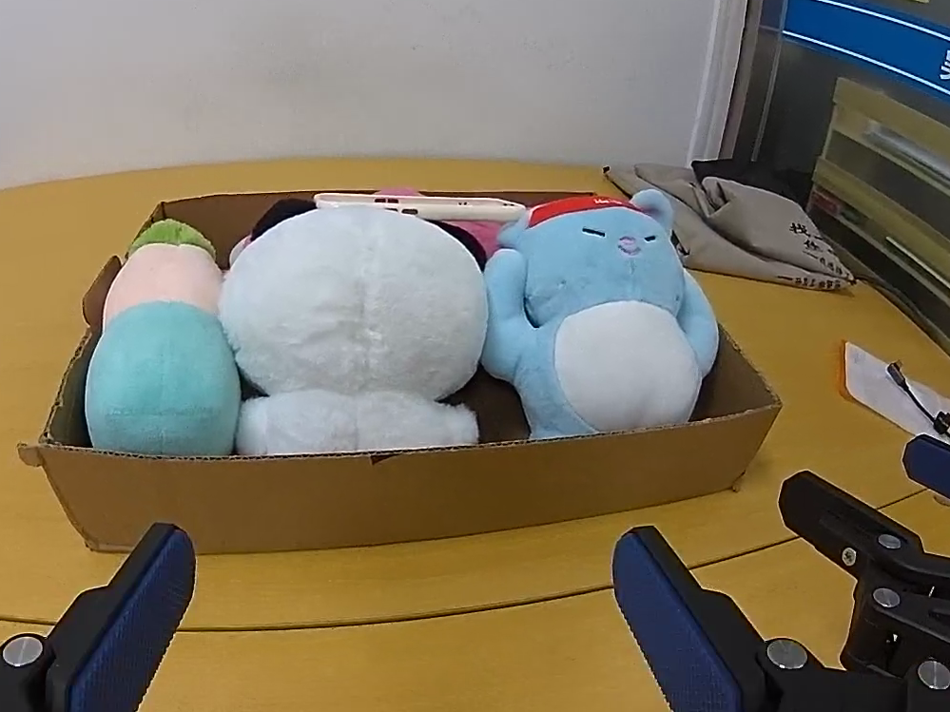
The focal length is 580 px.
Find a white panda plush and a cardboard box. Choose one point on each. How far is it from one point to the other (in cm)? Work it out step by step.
White panda plush: pixel (351, 310), depth: about 29.6 cm
Cardboard box: pixel (504, 482), depth: about 30.9 cm
Offset in the image plane: about 12.2 cm
Depth offset = 30.9 - 29.6 = 1.3 cm
Total distance = sqrt(offset in the image plane^2 + depth offset^2) = sqrt(12.2^2 + 1.3^2) = 12.3 cm
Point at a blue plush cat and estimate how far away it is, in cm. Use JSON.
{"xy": [599, 327], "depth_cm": 33.1}
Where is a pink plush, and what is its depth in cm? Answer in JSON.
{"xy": [161, 272], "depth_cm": 34.2}
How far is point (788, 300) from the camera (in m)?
0.632
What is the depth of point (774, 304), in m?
0.615
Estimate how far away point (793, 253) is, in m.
0.675
